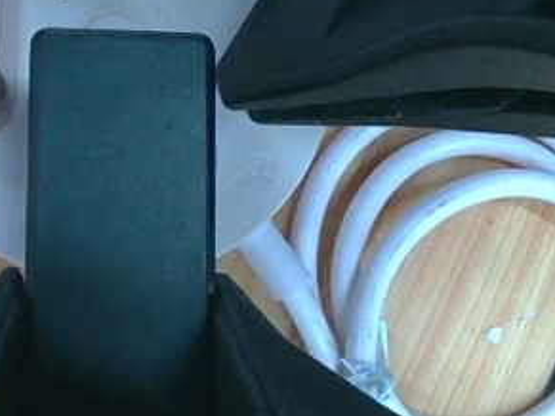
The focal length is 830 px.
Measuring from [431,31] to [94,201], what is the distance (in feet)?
0.18

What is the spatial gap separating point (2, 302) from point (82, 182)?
0.071 ft

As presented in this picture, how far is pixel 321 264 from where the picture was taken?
0.21 m

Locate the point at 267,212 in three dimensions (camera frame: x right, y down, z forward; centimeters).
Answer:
(-0.3, 0.1, 18.2)

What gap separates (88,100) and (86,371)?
4.1 centimetres

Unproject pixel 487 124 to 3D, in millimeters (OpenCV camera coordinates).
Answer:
(33, -14, 143)

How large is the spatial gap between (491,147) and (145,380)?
132 mm

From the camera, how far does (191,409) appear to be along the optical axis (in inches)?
4.89

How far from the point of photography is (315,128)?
18.6 cm

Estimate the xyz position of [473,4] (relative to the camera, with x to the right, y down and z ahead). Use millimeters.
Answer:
(25, -27, 115)

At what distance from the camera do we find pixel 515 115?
13.3 centimetres

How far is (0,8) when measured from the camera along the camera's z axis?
12.5cm

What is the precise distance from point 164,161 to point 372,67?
0.03 meters

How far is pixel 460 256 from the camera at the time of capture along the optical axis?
8.94 inches

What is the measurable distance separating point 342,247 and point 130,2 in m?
0.08

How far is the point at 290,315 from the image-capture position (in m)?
0.20

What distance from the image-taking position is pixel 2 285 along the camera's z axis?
5.00 inches

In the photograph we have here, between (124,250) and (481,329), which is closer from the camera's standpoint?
(124,250)

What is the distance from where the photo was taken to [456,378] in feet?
0.74

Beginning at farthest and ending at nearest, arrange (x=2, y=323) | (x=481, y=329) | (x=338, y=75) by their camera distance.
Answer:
(x=481, y=329), (x=338, y=75), (x=2, y=323)

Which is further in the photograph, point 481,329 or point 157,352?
point 481,329

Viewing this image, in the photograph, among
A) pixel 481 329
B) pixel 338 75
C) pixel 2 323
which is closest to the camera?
pixel 2 323
